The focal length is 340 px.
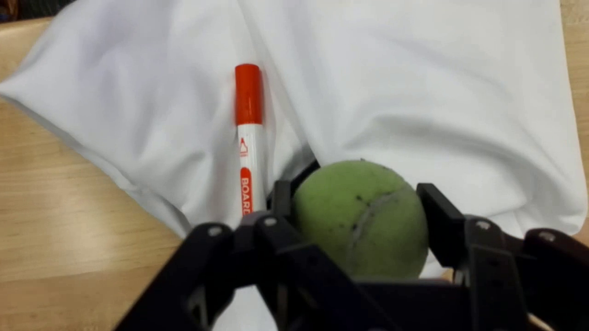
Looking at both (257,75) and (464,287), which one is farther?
(257,75)

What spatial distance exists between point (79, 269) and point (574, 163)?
0.332 metres

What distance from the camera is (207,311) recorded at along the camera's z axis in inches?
3.75

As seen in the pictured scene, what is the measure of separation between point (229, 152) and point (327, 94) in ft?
0.227

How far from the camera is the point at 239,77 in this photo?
20.7 cm

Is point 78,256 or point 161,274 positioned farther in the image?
point 78,256

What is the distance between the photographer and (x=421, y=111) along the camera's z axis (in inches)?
7.80

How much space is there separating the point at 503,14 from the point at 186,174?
0.220 m

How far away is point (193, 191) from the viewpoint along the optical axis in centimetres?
20.1

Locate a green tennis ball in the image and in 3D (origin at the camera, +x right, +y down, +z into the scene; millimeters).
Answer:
(363, 225), at (27, 23, 130)

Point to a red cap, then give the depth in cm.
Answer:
(248, 95), 20.7 cm

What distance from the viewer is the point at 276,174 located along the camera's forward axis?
0.216 metres

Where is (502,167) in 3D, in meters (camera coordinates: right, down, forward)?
(0.126, 0.001, 0.205)

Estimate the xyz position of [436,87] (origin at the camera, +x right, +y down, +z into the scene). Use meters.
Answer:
(0.084, -0.047, 0.201)

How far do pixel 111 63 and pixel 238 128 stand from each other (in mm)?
82

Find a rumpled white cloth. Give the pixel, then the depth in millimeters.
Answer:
(437,92), 200 millimeters

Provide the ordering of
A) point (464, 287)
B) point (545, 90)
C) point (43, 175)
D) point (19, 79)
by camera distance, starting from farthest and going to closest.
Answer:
point (43, 175) > point (545, 90) > point (19, 79) > point (464, 287)

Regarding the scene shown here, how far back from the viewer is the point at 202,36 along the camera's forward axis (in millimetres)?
211

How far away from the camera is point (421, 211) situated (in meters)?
0.143

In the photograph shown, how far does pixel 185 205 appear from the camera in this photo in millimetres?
204
